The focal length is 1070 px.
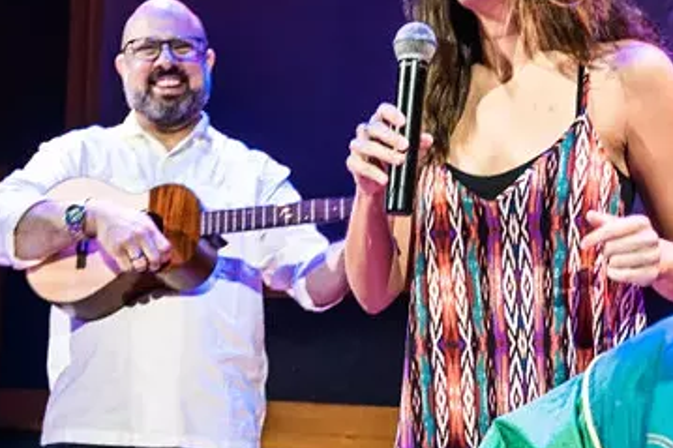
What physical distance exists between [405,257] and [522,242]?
10.0 inches

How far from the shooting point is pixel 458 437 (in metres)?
1.52

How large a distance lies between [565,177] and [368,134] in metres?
0.29

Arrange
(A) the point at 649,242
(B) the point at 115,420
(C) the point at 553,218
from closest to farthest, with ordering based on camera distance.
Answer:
(A) the point at 649,242 → (C) the point at 553,218 → (B) the point at 115,420

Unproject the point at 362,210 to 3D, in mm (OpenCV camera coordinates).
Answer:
(40, -18, 1648)

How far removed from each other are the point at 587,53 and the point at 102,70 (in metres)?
5.36

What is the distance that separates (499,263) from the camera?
155 cm

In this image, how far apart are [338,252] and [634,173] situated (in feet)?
2.82

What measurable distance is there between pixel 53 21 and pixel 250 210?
16.3ft

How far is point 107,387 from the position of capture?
244 centimetres

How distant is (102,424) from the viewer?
240cm

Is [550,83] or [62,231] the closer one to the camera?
[550,83]

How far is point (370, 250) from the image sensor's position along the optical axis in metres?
1.69

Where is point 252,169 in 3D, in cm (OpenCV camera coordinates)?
(-22, -14, 283)

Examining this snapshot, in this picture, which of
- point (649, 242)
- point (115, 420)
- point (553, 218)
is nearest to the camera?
point (649, 242)

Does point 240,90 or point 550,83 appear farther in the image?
point 240,90

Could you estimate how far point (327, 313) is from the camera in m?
5.49

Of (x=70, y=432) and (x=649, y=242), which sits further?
(x=70, y=432)

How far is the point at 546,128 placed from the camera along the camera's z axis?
5.18ft

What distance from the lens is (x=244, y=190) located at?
2.79m

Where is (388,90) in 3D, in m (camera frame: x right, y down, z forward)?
(0.25, -0.62, 5.14)

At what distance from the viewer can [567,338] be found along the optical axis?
1503 mm

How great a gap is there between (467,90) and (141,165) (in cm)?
129
